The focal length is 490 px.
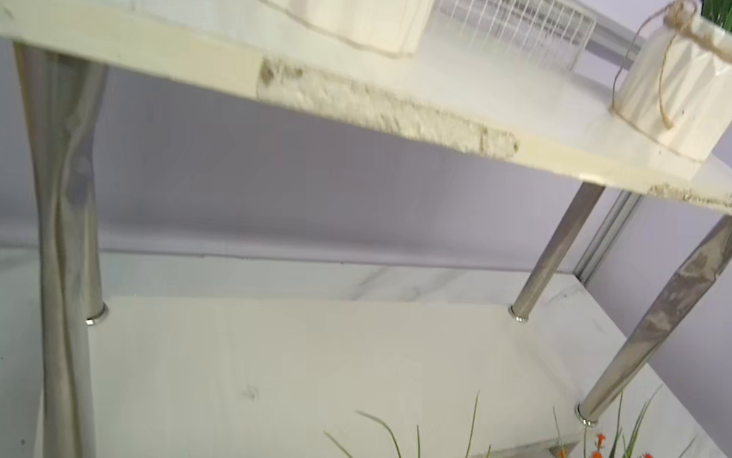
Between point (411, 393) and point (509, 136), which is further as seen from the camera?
point (411, 393)

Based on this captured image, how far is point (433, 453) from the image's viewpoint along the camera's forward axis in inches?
16.12

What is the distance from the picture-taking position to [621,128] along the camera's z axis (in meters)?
0.330

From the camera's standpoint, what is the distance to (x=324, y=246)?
0.723 m

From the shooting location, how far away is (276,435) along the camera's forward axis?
39.0 cm

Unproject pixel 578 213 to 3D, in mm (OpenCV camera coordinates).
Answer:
(247, -19, 537)

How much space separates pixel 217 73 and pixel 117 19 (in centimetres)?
2.7

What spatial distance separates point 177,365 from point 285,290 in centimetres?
22.2

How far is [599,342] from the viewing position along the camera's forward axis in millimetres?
750

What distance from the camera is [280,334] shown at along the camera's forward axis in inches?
18.77

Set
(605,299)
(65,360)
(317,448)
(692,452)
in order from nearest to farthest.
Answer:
(65,360)
(317,448)
(692,452)
(605,299)

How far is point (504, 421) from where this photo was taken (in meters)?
0.459

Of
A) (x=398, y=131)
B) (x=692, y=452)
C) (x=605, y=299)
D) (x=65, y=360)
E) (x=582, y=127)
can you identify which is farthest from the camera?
(x=605, y=299)

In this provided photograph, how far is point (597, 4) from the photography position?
0.634 m

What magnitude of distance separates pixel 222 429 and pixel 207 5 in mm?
290

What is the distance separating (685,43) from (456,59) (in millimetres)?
186

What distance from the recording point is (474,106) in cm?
22.5

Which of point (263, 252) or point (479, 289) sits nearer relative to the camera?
point (263, 252)

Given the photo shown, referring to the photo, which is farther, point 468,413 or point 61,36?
point 468,413

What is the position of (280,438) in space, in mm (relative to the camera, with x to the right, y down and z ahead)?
(-63, 153, 389)

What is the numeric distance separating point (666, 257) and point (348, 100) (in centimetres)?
84.8

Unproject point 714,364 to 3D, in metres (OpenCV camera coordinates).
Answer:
(0.583, 0.208, 0.695)

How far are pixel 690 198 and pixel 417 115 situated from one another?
0.218 metres
